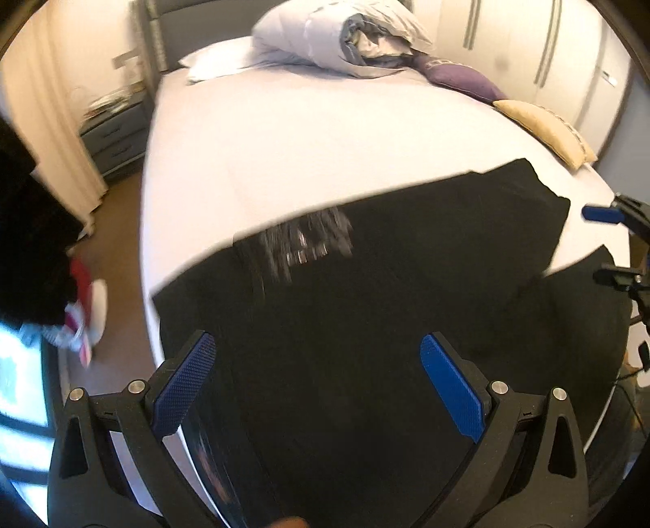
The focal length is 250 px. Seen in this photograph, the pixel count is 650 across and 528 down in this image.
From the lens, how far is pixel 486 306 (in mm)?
222

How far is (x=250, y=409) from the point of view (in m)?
0.164

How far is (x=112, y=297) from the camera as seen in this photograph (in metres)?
0.793

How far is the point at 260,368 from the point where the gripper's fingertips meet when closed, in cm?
8.3

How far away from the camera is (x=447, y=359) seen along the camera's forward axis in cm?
8.6

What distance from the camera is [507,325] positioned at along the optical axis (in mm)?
210

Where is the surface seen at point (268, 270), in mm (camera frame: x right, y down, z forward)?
(-47, 6, 229)

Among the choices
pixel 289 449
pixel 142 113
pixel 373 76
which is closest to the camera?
pixel 289 449

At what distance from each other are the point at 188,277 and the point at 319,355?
0.457 ft

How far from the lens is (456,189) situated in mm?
326

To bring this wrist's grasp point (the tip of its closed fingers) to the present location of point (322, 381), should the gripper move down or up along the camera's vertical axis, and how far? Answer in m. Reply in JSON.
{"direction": "down", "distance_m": 0.056}

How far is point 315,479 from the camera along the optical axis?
136mm

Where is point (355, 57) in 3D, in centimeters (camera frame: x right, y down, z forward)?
(10.9, -63.1, 57.2)

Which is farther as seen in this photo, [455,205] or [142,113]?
[142,113]

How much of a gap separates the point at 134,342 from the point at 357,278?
92.3 cm

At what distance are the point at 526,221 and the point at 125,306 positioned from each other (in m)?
1.236

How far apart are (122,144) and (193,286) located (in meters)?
1.494

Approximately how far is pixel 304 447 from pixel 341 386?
56 millimetres

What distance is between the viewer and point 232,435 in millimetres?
150

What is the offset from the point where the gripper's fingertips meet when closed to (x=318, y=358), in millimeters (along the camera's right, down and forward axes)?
(-1, 39, 60)

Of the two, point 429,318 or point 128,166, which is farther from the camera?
point 128,166

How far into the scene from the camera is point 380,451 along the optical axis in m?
0.150

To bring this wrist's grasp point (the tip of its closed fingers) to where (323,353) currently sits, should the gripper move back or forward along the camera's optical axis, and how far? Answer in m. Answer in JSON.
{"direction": "forward", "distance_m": 0.062}

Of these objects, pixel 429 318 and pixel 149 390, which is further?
pixel 429 318

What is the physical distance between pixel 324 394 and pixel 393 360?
0.209 ft

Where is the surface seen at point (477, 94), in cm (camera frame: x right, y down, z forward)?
(57.2, -61.6, 62.7)

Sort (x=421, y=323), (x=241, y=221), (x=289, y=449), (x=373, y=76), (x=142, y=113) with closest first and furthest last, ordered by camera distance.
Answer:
(x=289, y=449), (x=421, y=323), (x=241, y=221), (x=373, y=76), (x=142, y=113)
